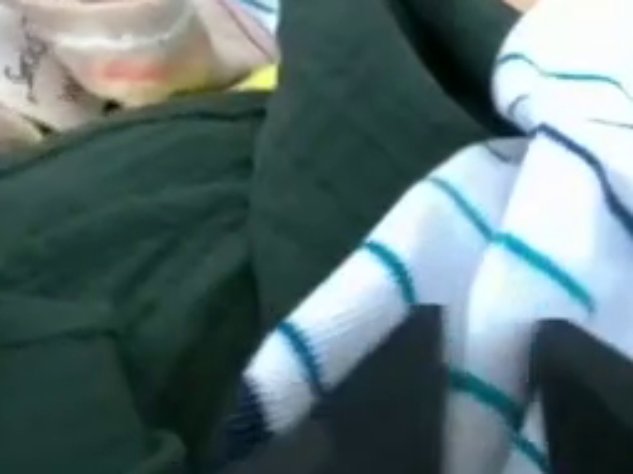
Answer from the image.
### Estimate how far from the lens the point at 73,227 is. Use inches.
5.8 in

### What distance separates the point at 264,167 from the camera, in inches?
6.1 in

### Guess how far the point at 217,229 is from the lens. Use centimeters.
15.3 cm

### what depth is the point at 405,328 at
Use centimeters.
9.8 cm

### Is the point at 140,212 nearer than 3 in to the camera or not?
no

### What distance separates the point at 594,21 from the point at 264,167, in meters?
0.068 m

